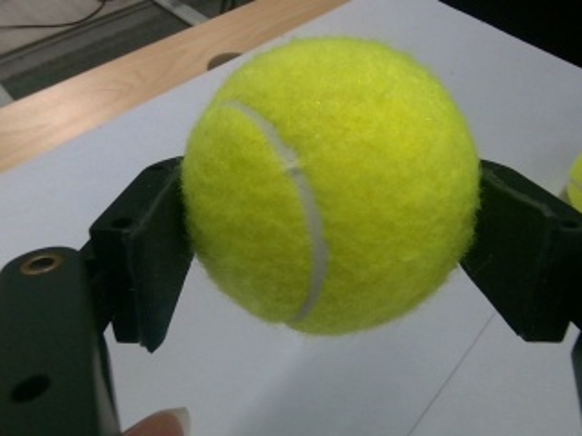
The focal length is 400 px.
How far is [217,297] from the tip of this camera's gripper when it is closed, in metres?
0.142

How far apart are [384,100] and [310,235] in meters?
0.031

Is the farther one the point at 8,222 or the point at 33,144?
the point at 33,144

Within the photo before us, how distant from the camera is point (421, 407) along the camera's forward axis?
0.202m

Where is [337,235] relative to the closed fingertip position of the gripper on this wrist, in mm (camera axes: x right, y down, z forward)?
(3, 8, -30)

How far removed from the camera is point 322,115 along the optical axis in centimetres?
7.6

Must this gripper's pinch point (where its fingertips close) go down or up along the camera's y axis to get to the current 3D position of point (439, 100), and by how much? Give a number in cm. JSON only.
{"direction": "up", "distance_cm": 2.1}

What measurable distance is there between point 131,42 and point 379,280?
68.67 inches

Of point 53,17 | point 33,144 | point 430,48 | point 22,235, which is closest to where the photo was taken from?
point 22,235

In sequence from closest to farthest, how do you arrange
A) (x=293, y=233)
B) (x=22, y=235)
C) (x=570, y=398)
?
(x=293, y=233), (x=570, y=398), (x=22, y=235)

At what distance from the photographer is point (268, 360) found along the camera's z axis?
0.693 feet

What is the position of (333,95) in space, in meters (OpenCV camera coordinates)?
(0.008, -0.024, 0.077)

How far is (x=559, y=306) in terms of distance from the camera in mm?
80

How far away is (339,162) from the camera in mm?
75

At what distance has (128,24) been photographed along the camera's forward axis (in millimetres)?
1628

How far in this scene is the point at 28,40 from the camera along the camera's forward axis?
150.7 centimetres

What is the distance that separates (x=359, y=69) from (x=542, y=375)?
219 millimetres

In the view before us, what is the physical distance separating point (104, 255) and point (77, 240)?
7.69 inches

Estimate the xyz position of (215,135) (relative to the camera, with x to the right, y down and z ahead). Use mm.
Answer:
(-16, -18, 84)

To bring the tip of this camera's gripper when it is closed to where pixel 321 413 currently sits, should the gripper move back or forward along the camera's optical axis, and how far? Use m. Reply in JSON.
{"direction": "forward", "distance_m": 0.090}

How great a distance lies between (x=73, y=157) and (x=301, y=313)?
262mm

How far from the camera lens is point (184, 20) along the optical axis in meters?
1.616

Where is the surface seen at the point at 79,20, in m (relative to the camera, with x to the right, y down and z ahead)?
(-0.863, -0.804, 1.611)

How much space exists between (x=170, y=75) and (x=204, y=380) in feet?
0.977

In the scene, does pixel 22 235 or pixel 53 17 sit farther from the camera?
pixel 53 17

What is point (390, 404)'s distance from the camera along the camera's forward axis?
7.95 inches

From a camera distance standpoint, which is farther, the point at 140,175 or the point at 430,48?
the point at 430,48
